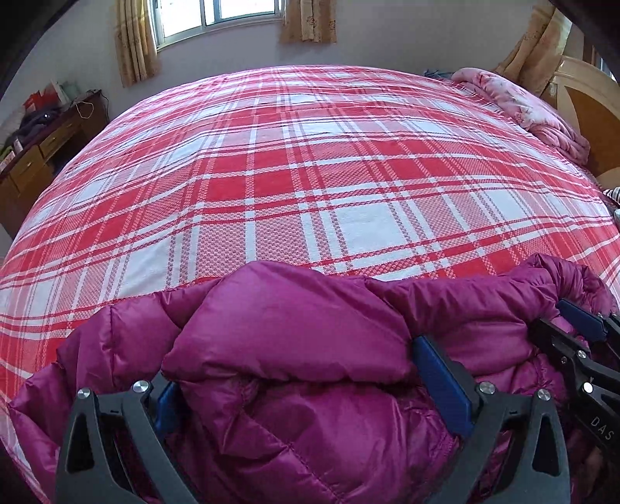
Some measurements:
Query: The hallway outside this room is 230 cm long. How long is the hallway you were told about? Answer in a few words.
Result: 230 cm long
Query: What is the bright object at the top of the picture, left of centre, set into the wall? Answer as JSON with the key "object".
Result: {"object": "window"}
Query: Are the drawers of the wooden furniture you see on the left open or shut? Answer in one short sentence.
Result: The drawers are shut.
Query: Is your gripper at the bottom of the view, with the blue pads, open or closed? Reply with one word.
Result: Open
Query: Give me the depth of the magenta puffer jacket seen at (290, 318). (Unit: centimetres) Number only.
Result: 8.3
